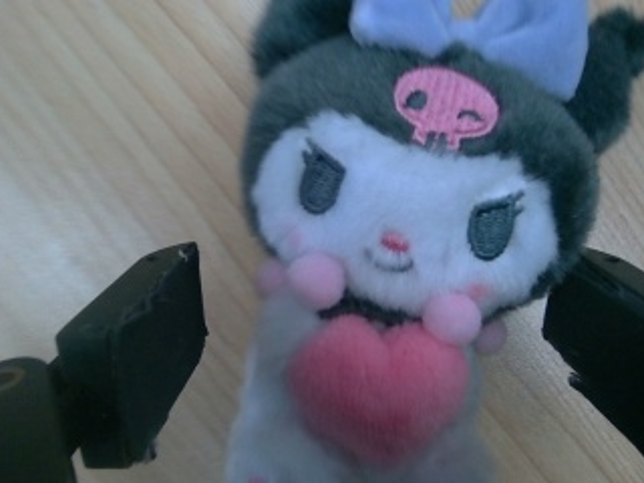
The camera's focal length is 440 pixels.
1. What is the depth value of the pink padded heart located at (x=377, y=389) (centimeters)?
6.9 cm
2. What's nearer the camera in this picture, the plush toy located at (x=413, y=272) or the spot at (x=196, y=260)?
the plush toy located at (x=413, y=272)
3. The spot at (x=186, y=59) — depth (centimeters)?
12.6 cm
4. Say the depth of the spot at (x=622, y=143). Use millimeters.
119 mm
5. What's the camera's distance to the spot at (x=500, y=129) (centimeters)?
6.8 cm
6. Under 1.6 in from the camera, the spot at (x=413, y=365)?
nope
